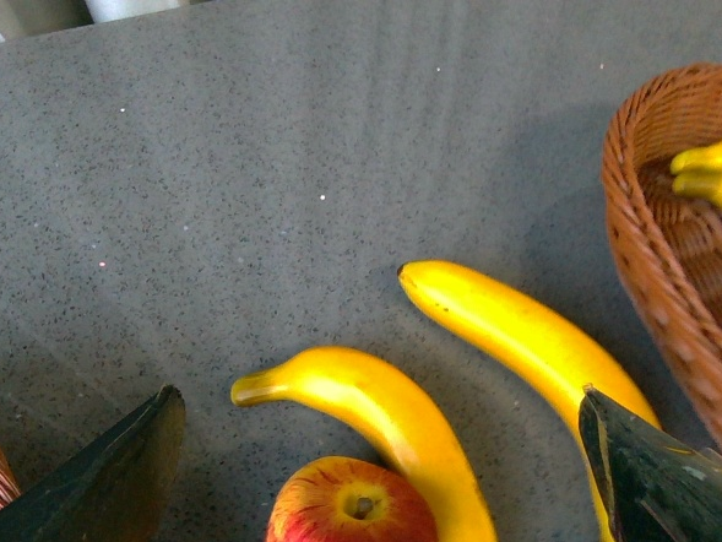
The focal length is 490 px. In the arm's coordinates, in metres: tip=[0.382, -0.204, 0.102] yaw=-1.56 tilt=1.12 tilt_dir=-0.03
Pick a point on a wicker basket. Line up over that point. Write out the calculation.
Wicker basket: pixel (689, 287)
Spot straight below the gripper: (326, 504)
Offset right in the image ≈ 0.171 m
Offset up in the image ≈ 0.098 m
Image right, in the arm's axes = (cos(yaw), sin(yaw)) = (cos(-1.56), sin(-1.56)) = (0.011, -1.000)
Image up, in the arm's axes = (-sin(yaw), cos(yaw)) = (1.000, 0.011)
Move = offset right × image right + offset up × image up = 0.171 × (0.011, -1.000) + 0.098 × (1.000, 0.011) = (0.100, -0.170) m
Goal = tip + move = (0.382, -0.204) + (0.100, -0.170) = (0.482, -0.374) m
Distance to move = √(0.100² + (-0.170)²) = 0.197 m
Lined up already (within 0.02 m)? 0.197 ≥ 0.02, so no
